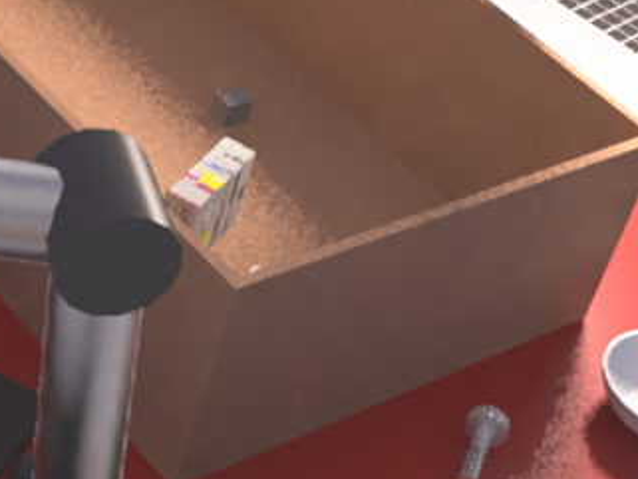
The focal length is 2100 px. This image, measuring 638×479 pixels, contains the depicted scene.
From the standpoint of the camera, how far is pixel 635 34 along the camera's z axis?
1916 mm

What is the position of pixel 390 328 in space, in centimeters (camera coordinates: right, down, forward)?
(4.7, 5.9, 139.3)

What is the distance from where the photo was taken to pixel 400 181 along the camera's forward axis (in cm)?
165.7

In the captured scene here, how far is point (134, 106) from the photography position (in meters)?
1.642

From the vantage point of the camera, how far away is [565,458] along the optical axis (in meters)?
1.457

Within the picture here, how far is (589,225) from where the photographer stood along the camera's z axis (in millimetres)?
1494

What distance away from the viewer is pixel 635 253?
65.73 inches

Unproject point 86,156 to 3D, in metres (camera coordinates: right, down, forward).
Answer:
(-0.109, -0.039, 0.982)

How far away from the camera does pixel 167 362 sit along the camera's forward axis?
1302mm

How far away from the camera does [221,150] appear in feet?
4.949

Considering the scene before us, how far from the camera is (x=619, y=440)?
1.487 meters
